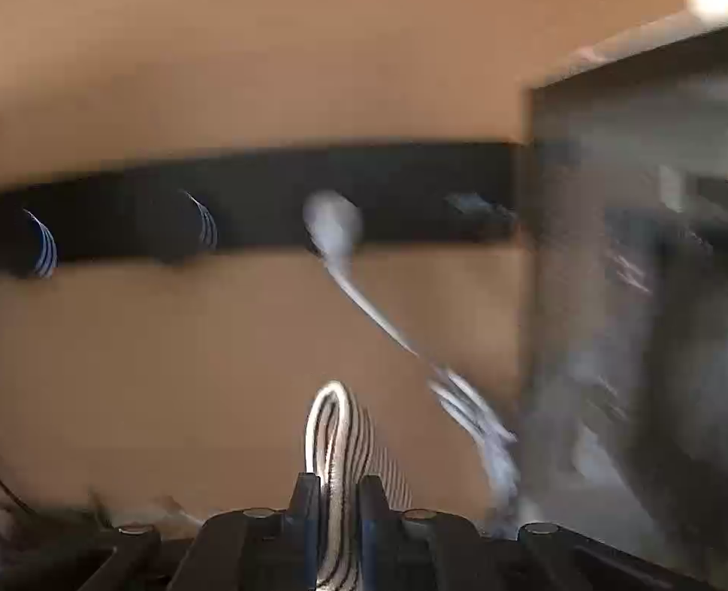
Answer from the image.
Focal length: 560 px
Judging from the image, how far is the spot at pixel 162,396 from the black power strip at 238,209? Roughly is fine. 0.18 meters
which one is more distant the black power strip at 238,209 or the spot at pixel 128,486 The spot at pixel 128,486
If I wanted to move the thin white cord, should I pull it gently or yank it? Gently
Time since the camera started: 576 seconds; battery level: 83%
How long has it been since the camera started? 576 seconds
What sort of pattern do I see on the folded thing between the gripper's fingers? Thin light and dark stripes
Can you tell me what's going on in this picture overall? A dark gripper at the bottom is holding a folded, light-colored item over a tan surface. A long black strip runs across the scene with a white cord leading away from it, and a large grey and black object stands on the right. The picture is quite blurry, as if the camera was moving.
